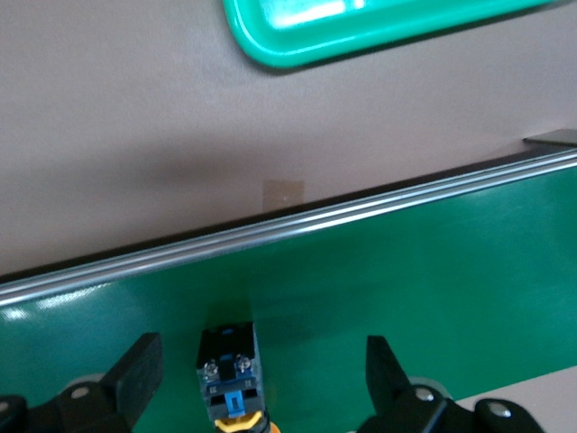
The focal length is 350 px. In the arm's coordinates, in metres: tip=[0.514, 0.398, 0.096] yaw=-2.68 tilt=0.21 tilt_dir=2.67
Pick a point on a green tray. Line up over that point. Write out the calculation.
Green tray: pixel (285, 33)
Going straight down, the gripper lands at: (263, 308)
Error right in the picture ≈ 0.022 m
Error up in the picture ≈ 0.152 m
Picture right, in the arm's axes = (cos(yaw), sin(yaw)) = (cos(-2.68), sin(-2.68)) = (-0.895, -0.445)
Picture up, in the arm's axes = (-sin(yaw), cos(yaw)) = (0.445, -0.895)
Move = error right × picture right + error up × picture up = 0.022 × (-0.895, -0.445) + 0.152 × (0.445, -0.895) = (0.048, -0.146) m
New position = tip + move = (0.514, 0.398) + (0.048, -0.146) = (0.562, 0.252) m
Distance to move = √(0.048² + (-0.146)²) = 0.154 m
Lined up to begin with (within 0.02 m)? 0.154 ≥ 0.02, so no
